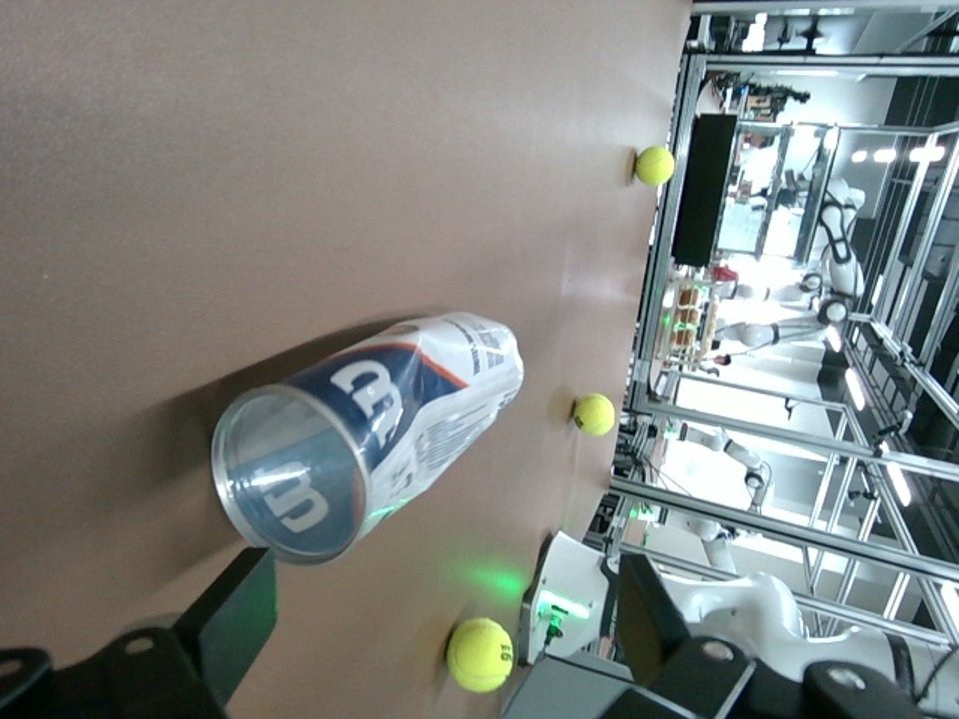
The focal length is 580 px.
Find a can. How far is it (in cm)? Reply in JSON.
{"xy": [324, 450], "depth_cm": 24.2}
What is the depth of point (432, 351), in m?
0.308
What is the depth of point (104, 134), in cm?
17.4
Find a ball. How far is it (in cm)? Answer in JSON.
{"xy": [481, 644], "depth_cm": 55.8}
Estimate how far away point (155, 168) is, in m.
0.191
